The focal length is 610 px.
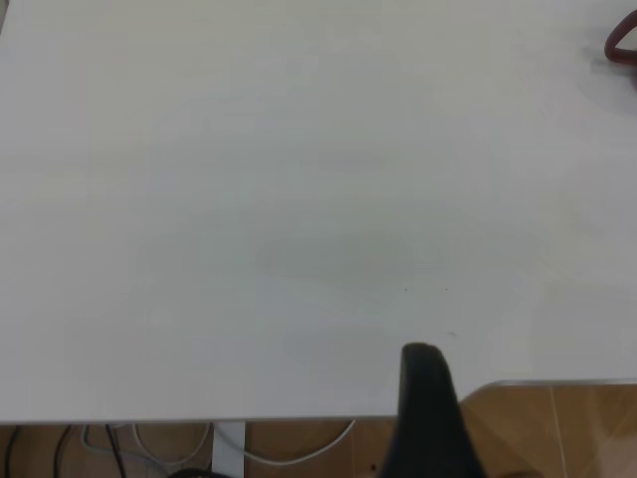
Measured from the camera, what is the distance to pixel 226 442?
3.931 feet

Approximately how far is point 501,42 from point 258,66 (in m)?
0.234

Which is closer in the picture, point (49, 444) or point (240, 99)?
point (240, 99)

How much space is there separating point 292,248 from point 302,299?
0.046 m

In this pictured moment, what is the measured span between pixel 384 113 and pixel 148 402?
0.319 metres

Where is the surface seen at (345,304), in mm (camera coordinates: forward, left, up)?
(484, -16, -46)

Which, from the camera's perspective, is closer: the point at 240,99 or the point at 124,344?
the point at 124,344

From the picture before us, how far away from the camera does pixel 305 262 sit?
499 millimetres

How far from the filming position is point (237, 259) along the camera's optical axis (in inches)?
19.73

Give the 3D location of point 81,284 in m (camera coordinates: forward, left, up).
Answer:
(0.494, 0.196, -0.031)

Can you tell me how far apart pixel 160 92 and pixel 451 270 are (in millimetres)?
312

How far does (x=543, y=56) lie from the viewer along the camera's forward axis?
583 millimetres

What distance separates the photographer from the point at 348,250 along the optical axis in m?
0.504

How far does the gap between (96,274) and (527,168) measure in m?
0.374

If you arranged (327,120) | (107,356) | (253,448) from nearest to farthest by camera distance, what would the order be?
(107,356) → (327,120) → (253,448)

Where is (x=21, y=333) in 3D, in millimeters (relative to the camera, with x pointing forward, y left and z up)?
(478, 236, -67)

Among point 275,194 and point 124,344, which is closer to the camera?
point 124,344

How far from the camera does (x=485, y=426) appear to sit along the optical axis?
1.208m

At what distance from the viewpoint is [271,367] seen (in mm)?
464

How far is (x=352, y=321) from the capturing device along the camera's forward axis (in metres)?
0.479

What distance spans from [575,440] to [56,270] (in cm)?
106.1

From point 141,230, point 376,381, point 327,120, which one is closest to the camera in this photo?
point 376,381

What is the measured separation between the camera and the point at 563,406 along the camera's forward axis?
123.0 centimetres
